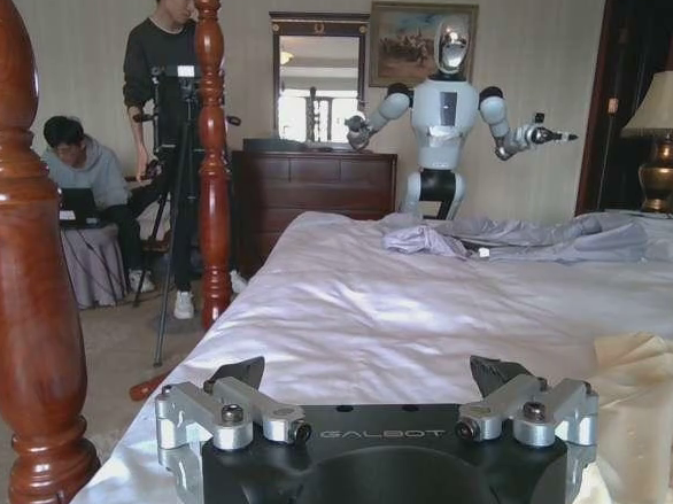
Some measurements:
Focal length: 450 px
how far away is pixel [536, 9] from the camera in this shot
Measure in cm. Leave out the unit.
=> 345.7
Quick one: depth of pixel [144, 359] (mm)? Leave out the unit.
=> 1942
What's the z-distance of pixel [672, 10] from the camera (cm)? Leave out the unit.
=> 323.9
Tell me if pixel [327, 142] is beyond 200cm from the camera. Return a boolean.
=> True
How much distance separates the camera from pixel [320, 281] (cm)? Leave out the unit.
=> 86.8
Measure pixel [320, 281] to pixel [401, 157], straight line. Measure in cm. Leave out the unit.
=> 301.8
